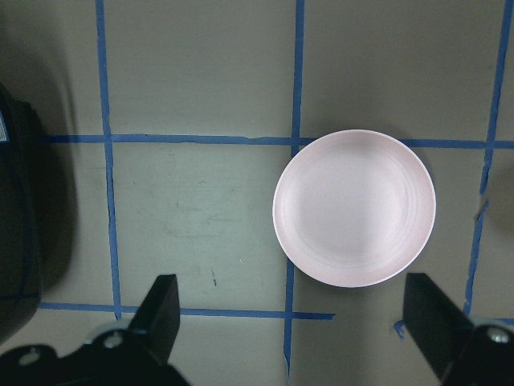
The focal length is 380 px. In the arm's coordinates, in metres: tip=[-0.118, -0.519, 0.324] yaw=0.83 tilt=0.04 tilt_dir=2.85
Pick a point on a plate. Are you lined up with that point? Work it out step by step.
Plate: at (353, 207)
Going straight down, the gripper lands at: (283, 182)
Error right in the picture ≈ 0.090 m
Error up in the picture ≈ -0.038 m
Picture right, in the arm's axes = (cos(yaw), sin(yaw)) = (cos(0.83), sin(0.83)) = (0.675, 0.738)
Picture up, in the arm's axes = (-sin(yaw), cos(yaw)) = (-0.738, 0.675)
Move = error right · picture right + error up · picture up = 0.090 · (0.675, 0.738) + (-0.038) · (-0.738, 0.675) = (0.089, 0.041) m
Goal = tip + move = (-0.118, -0.519) + (0.089, 0.041) = (-0.029, -0.478) m
Distance to move = √(0.089² + 0.041²) = 0.098 m
Lined up (within 0.02 m)? 0.098 ≥ 0.02, so no
